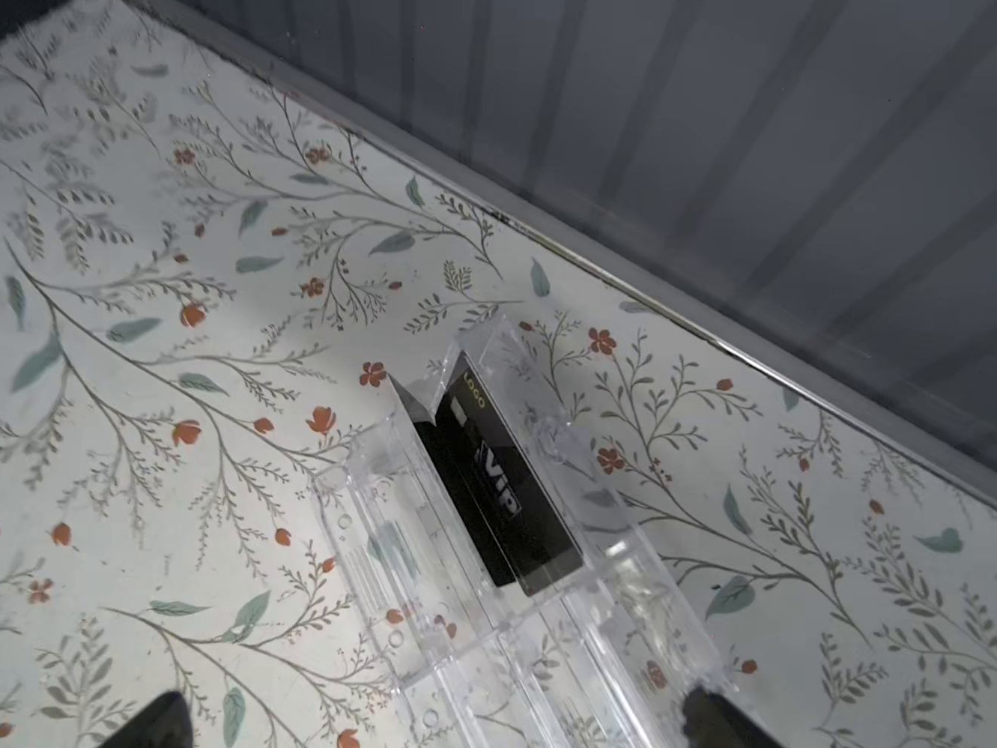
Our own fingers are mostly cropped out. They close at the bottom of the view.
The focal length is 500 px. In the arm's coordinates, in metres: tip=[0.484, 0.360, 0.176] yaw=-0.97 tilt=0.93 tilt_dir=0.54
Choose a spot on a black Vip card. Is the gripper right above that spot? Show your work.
Black Vip card: at (522, 540)
Where the gripper would land: (424, 716)
Offset right in the image ≈ 0.033 m
Offset up in the image ≈ 0.056 m
Image right, in the arm's axes = (cos(yaw), sin(yaw)) = (cos(-0.97), sin(-0.97)) = (0.565, -0.825)
Image up, in the arm's axes = (-sin(yaw), cos(yaw)) = (0.825, 0.565)
Move = offset right × image right + offset up × image up = 0.033 × (0.565, -0.825) + 0.056 × (0.825, 0.565) = (0.065, 0.004) m
Goal = tip + move = (0.484, 0.360) + (0.065, 0.004) = (0.549, 0.364) m
Distance to move = √(0.065² + 0.004²) = 0.065 m
Lined up (within 0.02 m)? 0.065 ≥ 0.02, so no
